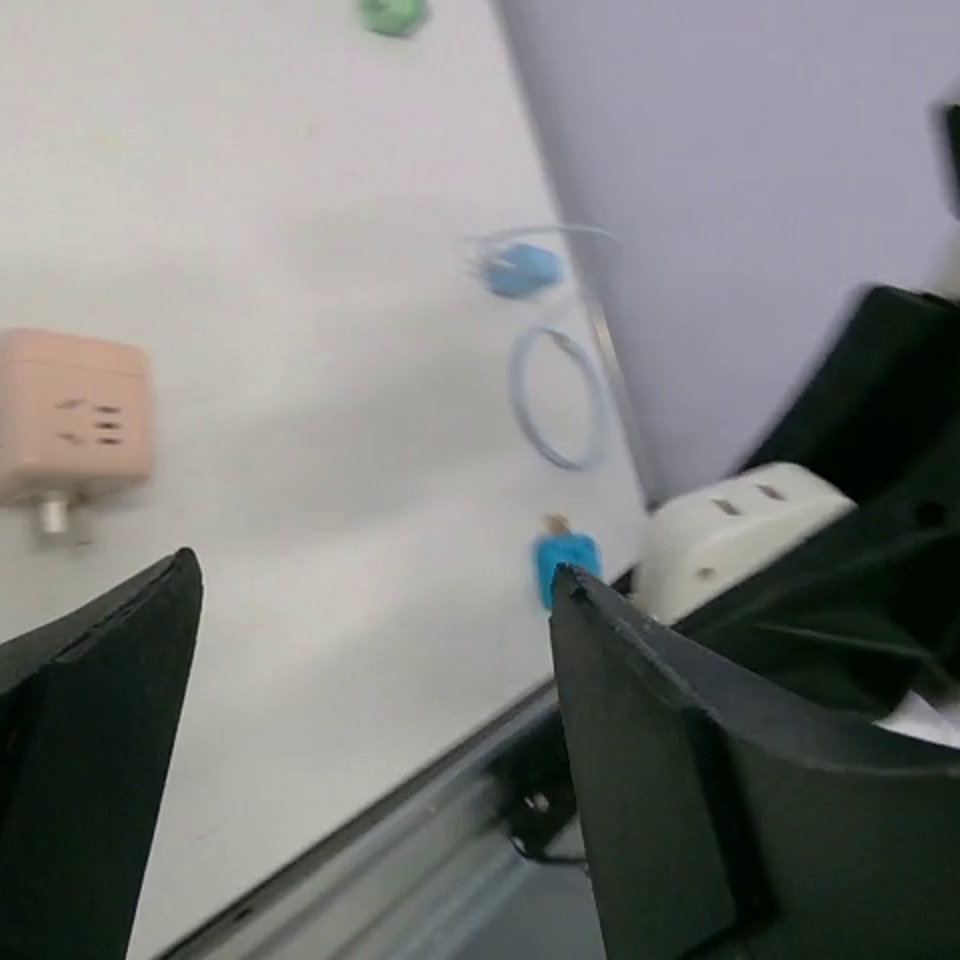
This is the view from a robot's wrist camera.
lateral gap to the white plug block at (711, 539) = right by 3 inches
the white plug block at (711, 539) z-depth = 7 inches
